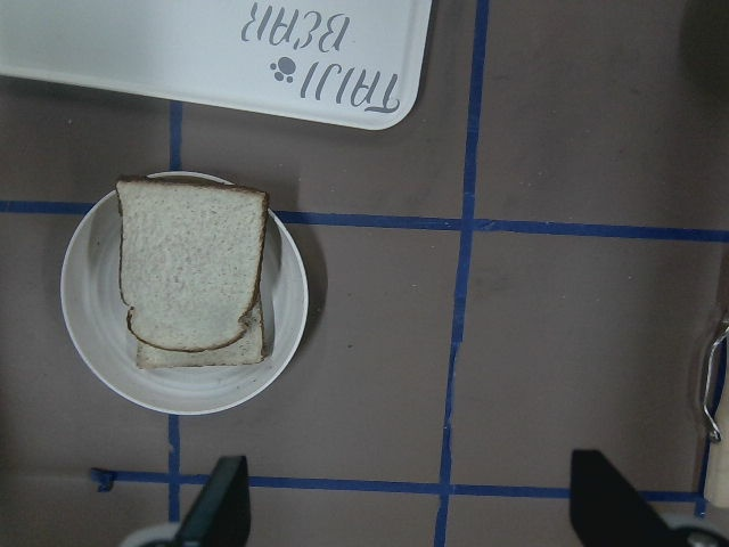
the bread at column 194, row 236 offset from fingertips = left by 14 cm; up by 6 cm; forward by 25 cm
lateral correction for the plate at column 95, row 310 = left
the plate at column 95, row 310 depth along approach from fingertips = 29 cm
